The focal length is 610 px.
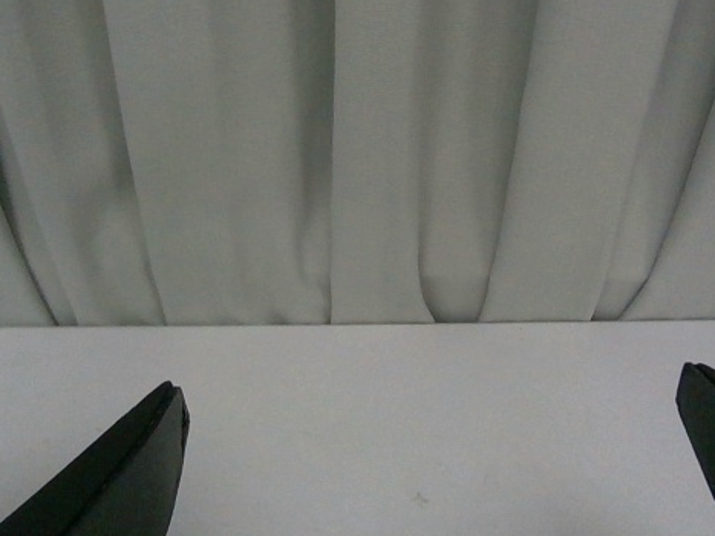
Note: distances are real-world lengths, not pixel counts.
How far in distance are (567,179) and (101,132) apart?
332 mm

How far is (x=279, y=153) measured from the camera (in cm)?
42.8

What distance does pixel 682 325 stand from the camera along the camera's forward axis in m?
0.536

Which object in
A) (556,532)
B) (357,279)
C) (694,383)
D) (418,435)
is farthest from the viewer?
(357,279)

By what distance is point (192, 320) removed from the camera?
0.539 m

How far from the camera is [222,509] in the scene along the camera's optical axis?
38.8 centimetres

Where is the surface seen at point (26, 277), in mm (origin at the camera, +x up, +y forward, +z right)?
(-8, 513, -280)

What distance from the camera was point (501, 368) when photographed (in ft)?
1.617

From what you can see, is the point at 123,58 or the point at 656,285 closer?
the point at 123,58

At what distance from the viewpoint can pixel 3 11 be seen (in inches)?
14.43

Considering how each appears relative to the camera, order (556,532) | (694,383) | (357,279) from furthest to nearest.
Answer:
(357,279)
(556,532)
(694,383)

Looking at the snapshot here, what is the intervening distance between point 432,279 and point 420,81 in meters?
0.176

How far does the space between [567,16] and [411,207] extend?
16.1cm

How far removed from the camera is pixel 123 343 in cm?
52.4

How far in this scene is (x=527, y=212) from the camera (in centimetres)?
44.4

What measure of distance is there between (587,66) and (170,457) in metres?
0.359

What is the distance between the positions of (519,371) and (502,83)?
22.5 cm

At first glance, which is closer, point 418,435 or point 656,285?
point 418,435

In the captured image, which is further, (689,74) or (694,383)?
(689,74)

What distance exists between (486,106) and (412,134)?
2.21 inches

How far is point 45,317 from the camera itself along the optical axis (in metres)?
0.541

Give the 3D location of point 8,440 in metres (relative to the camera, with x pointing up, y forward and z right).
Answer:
(-0.123, 0.436, -0.250)

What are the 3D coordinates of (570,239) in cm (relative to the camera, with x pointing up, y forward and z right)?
(2.2, 46.0, 16.1)
